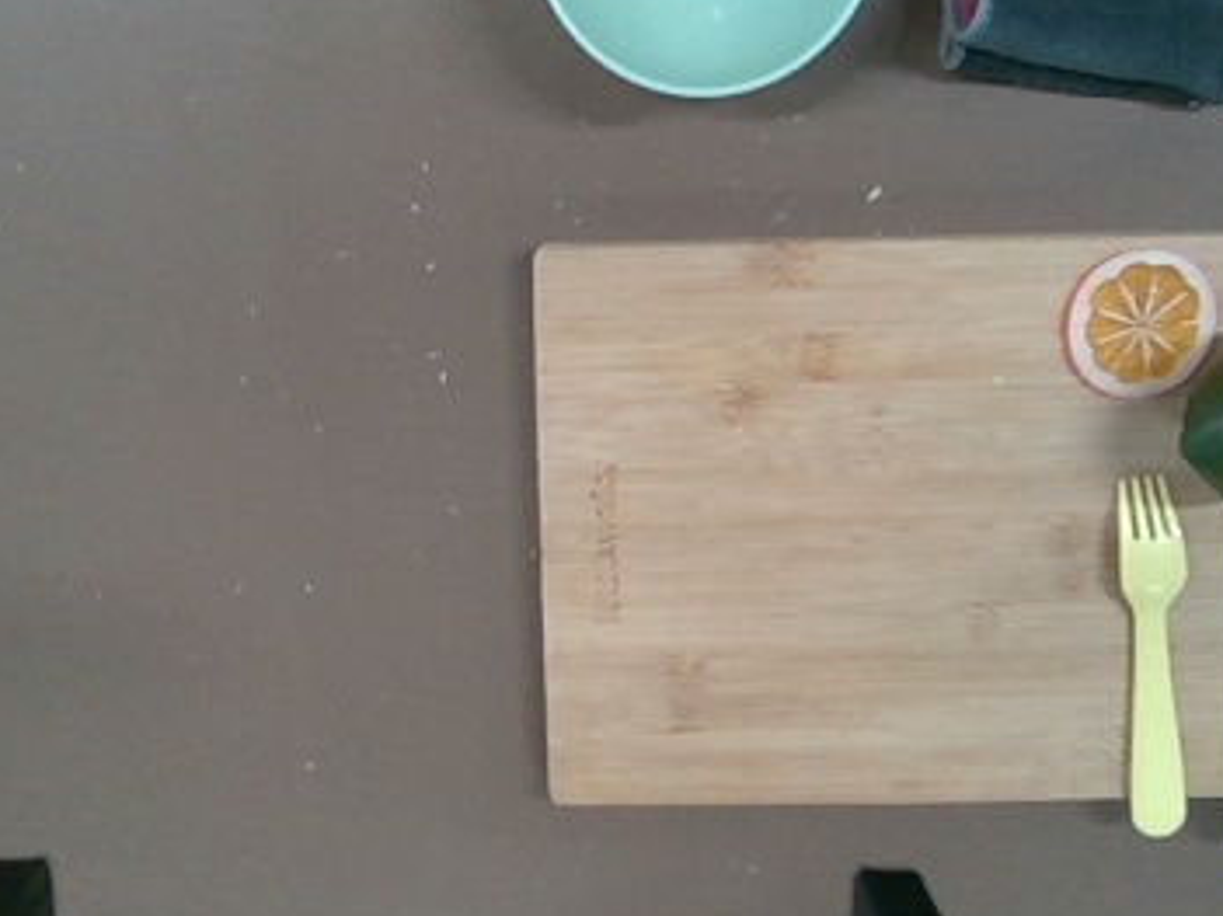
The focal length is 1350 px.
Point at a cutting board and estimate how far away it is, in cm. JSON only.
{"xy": [831, 464], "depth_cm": 53.6}
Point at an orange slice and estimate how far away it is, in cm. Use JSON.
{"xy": [1141, 315], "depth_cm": 51.3}
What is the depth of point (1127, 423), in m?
0.527
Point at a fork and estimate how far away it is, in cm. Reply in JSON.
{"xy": [1155, 562], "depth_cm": 52.9}
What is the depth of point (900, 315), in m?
0.521
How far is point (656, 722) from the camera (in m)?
0.565
